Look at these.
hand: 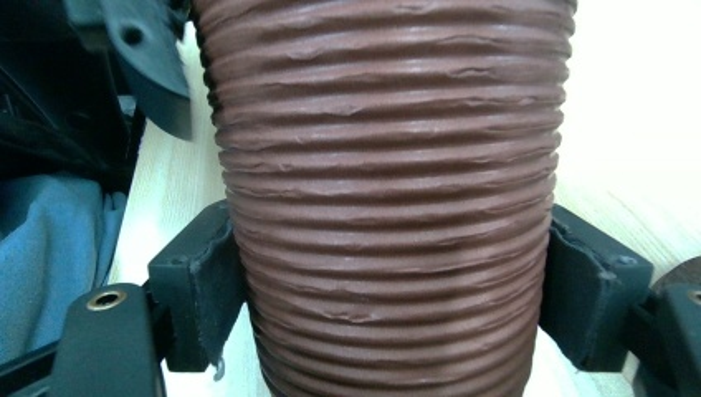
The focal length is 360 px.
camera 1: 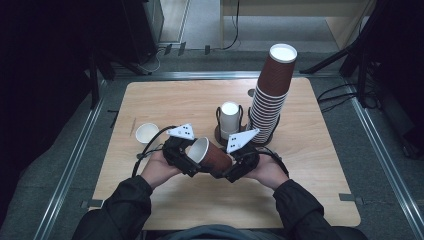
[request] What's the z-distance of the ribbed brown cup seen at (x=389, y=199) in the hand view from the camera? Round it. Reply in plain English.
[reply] The image puts the ribbed brown cup seen at (x=389, y=199) in the hand view at a depth of 2in.
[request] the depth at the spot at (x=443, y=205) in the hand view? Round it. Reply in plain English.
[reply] As far as I can tell, the spot at (x=443, y=205) in the hand view is 2in from the camera.
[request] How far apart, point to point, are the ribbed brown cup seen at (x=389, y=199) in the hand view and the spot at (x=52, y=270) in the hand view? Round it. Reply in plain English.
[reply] A string stretched from the ribbed brown cup seen at (x=389, y=199) in the hand view to the spot at (x=52, y=270) in the hand view would measure 9in.
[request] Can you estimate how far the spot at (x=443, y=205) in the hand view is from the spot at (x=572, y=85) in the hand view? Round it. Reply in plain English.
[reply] From the spot at (x=572, y=85) in the hand view to the spot at (x=443, y=205) in the hand view it is 11in.
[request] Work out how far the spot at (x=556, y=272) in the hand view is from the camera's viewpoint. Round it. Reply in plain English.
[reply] In camera coordinates, the spot at (x=556, y=272) in the hand view has a depth of 3in.
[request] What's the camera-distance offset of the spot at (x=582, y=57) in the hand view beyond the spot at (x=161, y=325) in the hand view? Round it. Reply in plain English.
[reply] Depth-wise, the spot at (x=582, y=57) in the hand view exceeds the spot at (x=161, y=325) in the hand view by 9in.
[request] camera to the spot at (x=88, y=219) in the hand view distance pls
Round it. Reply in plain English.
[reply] From where the picture was taken, the spot at (x=88, y=219) in the hand view is about 9in away.
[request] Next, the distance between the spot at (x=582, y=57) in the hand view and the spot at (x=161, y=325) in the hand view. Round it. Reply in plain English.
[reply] A string stretched from the spot at (x=582, y=57) in the hand view to the spot at (x=161, y=325) in the hand view would measure 14in.
